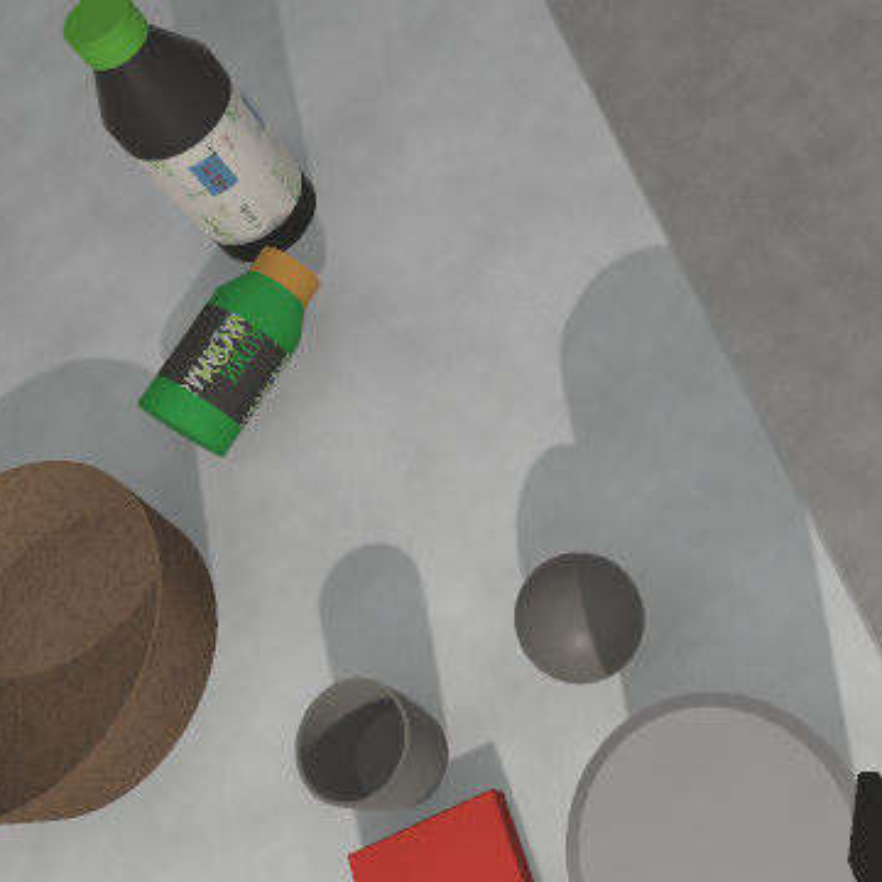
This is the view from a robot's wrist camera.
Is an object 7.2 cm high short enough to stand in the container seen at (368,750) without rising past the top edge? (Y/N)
N
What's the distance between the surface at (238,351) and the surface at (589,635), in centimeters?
approximately 20.1 cm
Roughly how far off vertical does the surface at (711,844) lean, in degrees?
approximately 90°
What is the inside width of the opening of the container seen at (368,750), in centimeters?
approximately 3.8 cm
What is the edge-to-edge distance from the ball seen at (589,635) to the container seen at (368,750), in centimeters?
approximately 4.1 cm
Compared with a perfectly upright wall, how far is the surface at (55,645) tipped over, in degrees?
approximately 90°
